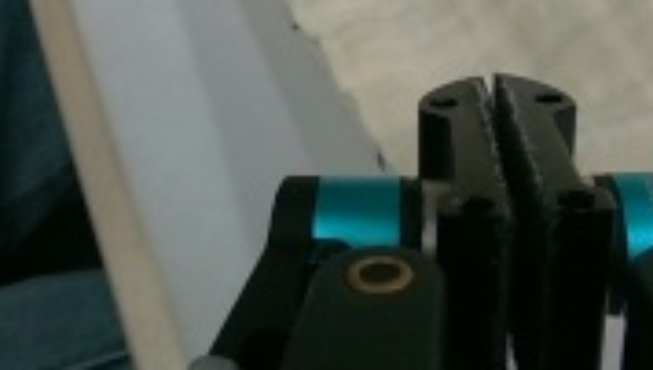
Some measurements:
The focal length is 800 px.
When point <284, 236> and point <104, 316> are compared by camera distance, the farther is point <104, 316>.
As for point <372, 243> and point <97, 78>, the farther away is point <97, 78>.
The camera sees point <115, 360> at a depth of 25 cm.
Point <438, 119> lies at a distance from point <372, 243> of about 2 cm.
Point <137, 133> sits 16 cm from the camera.
